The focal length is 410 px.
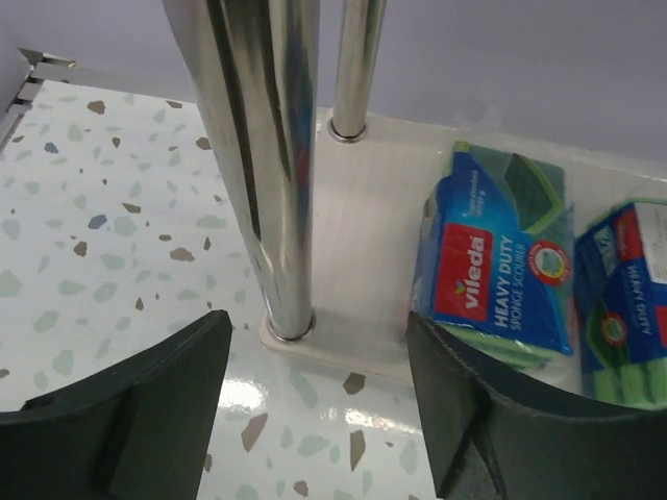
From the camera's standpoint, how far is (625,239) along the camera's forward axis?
9.02 inches

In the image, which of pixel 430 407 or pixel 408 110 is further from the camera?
pixel 408 110

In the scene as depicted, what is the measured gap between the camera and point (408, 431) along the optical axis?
294 millimetres

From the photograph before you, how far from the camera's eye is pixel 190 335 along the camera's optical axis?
0.116 meters

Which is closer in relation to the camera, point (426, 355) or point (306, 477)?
point (426, 355)

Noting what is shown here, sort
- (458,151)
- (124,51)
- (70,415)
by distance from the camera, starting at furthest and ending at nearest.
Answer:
1. (124,51)
2. (458,151)
3. (70,415)

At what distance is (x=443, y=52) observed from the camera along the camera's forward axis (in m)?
0.335

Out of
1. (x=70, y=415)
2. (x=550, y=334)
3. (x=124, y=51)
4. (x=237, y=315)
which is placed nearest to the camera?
(x=70, y=415)

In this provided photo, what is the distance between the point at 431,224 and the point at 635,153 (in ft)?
0.992

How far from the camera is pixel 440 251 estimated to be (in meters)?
0.216

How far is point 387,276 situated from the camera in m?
0.272

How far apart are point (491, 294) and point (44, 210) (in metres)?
0.363

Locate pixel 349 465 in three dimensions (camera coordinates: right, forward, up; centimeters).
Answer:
(0.7, 28.3, -14.8)

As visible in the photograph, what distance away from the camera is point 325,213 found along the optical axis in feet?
0.948

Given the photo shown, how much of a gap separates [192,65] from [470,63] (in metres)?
0.326

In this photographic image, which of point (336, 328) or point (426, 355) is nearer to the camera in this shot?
point (426, 355)

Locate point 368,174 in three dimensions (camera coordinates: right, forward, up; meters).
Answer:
(0.021, 0.305, 0.059)

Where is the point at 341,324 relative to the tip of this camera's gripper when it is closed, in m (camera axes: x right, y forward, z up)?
(0.009, 0.109, -0.020)

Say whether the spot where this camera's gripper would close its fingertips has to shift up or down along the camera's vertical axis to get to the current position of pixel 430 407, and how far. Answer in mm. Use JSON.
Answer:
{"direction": "down", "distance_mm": 20}

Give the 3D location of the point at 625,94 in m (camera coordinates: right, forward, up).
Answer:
(0.247, 0.347, 0.138)

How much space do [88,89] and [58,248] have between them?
17.5cm

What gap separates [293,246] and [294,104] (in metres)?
0.064

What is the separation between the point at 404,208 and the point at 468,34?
154 millimetres

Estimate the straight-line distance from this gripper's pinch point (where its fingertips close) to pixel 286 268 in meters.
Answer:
0.023

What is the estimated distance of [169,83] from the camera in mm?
408

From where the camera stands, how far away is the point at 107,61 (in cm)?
39.9

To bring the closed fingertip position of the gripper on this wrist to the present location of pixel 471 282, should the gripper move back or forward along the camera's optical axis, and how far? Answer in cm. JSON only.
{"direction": "forward", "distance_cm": 6.1}
